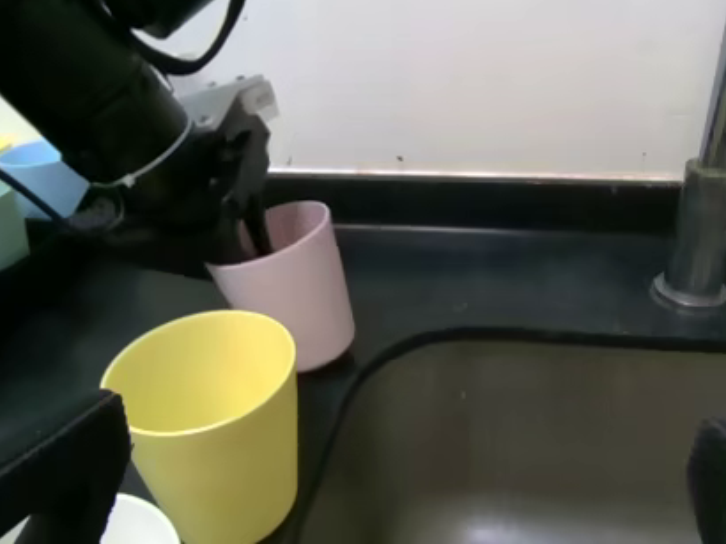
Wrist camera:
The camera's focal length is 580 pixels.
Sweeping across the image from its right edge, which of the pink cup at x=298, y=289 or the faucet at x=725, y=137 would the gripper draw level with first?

the faucet

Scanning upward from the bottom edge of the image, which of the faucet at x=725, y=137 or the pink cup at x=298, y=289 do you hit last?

the faucet

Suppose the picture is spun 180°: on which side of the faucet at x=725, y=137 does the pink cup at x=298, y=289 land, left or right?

right

